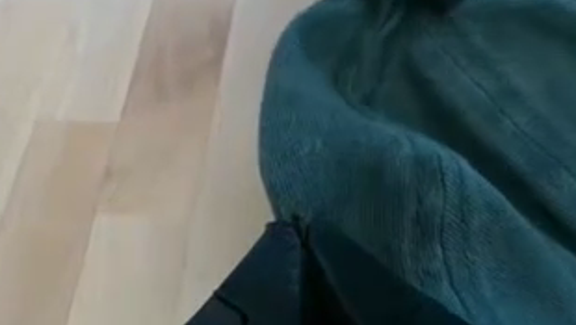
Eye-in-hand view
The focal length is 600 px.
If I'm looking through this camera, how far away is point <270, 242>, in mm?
96
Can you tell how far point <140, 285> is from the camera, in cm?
26.0
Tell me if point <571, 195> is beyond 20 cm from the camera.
no
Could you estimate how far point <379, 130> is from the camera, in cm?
12.6
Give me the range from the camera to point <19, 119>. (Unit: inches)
12.1
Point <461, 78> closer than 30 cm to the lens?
yes
